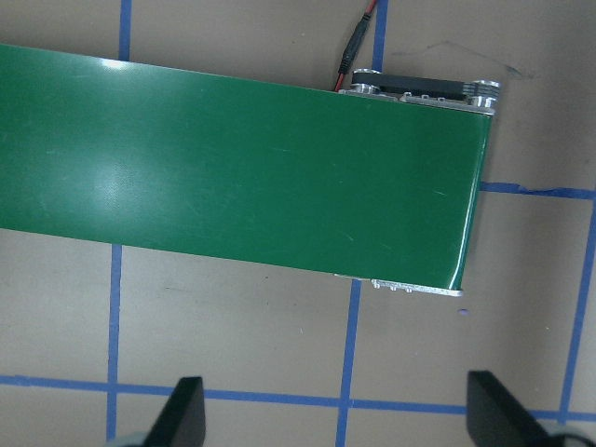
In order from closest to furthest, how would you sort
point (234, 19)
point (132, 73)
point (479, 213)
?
point (132, 73), point (234, 19), point (479, 213)

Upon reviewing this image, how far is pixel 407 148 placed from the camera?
362 mm

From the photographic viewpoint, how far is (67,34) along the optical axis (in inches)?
16.04

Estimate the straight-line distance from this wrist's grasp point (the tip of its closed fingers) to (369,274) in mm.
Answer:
219

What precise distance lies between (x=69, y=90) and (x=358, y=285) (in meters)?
0.316

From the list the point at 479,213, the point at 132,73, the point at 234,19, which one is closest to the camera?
the point at 132,73

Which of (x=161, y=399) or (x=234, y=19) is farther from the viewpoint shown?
(x=161, y=399)

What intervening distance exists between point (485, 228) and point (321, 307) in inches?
7.33

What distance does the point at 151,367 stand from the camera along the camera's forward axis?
1.475ft

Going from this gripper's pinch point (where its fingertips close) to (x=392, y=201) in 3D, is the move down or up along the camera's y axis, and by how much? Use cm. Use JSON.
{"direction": "up", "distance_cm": 7.6}

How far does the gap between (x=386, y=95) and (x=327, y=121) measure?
65mm

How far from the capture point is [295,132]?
35.9cm

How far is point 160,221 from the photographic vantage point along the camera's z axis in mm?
366

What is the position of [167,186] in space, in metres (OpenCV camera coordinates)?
(-0.115, -0.029, 0.363)

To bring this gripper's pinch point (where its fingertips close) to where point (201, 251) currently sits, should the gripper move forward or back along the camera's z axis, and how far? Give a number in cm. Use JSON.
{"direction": "forward", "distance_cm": 20.9}

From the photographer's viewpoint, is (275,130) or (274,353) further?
(274,353)

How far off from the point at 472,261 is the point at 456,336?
0.269 feet

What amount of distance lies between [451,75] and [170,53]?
27.2cm

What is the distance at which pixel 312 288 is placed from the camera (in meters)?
0.443

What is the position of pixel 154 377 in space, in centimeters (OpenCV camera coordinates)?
(-15.7, 16.5, 45.1)

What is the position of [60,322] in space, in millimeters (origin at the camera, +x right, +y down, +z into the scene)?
(-251, 105, 442)

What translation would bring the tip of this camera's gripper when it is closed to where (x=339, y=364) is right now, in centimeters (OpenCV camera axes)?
(2.7, 9.2, 29.4)

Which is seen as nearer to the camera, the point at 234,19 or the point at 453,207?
the point at 453,207

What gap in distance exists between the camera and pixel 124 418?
45.6 cm

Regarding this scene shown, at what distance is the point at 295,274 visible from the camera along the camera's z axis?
1.447 ft

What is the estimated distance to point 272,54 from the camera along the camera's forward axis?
0.413 meters

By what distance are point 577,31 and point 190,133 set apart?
383 mm
